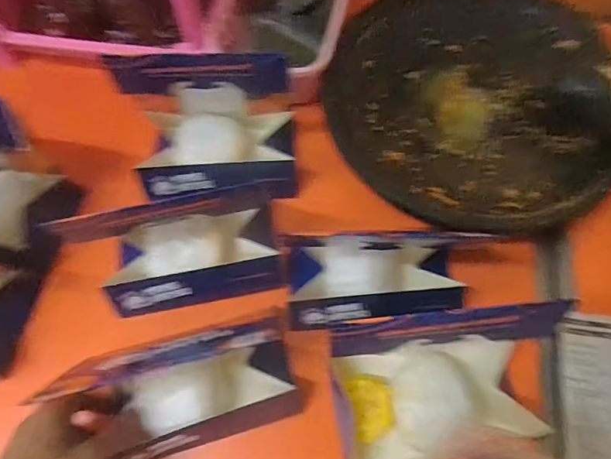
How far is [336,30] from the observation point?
1.651ft

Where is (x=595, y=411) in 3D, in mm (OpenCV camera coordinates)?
(272, 171, 420)

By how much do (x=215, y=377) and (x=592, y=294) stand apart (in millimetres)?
399

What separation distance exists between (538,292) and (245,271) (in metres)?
0.311

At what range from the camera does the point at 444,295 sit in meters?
0.447

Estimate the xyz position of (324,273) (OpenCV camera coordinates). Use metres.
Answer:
(0.019, 0.044, 0.453)

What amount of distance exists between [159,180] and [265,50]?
0.629 feet

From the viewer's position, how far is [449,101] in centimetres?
53.4

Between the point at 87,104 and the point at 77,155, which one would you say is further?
the point at 87,104

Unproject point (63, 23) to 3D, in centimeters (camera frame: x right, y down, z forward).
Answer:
(-29.8, -25.4, 55.9)

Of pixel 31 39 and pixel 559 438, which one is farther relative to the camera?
pixel 31 39

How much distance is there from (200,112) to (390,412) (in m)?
0.359

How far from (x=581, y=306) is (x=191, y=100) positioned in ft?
1.547

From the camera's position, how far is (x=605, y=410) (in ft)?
1.374

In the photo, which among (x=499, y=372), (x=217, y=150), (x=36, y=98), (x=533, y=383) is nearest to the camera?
(x=499, y=372)

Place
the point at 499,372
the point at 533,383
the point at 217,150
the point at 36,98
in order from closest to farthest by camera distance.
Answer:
1. the point at 499,372
2. the point at 533,383
3. the point at 217,150
4. the point at 36,98

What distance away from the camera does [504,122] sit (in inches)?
20.15

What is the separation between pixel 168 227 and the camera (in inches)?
18.14

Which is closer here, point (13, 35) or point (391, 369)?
point (391, 369)

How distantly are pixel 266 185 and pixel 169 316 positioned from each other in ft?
0.681

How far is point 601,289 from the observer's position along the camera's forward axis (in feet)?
1.544

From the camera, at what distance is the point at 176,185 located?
495mm

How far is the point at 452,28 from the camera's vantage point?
21.59 inches
